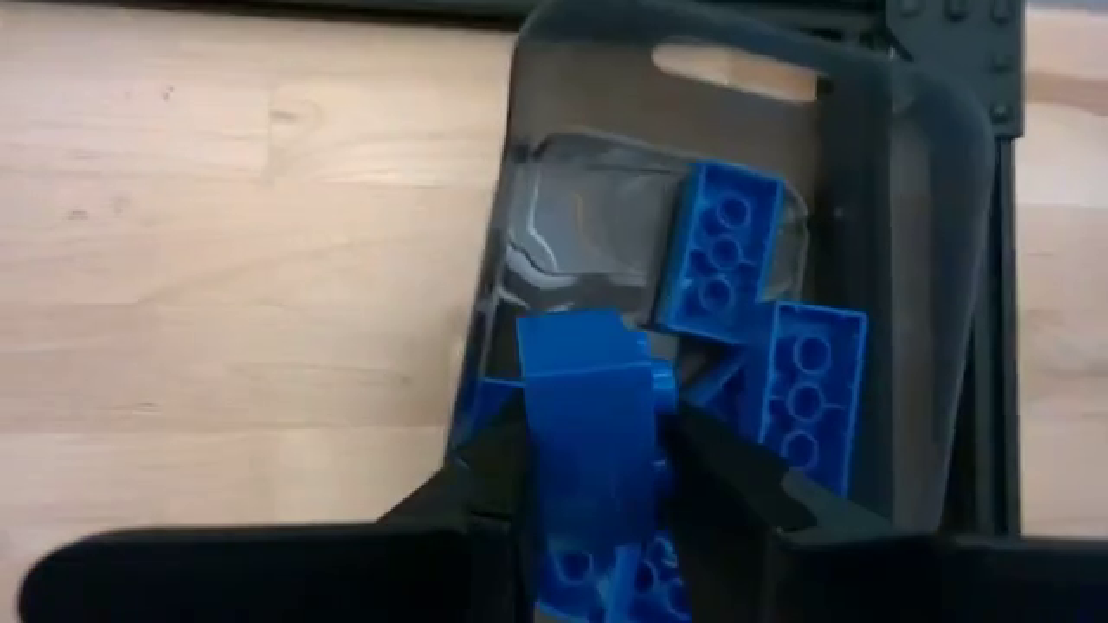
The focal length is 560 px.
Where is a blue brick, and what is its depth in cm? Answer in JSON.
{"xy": [805, 352], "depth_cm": 18.7}
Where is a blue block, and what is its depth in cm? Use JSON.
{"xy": [724, 227], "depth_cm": 20.5}
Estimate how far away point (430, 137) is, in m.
0.220
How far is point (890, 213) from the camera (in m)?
0.206
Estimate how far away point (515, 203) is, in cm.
22.0
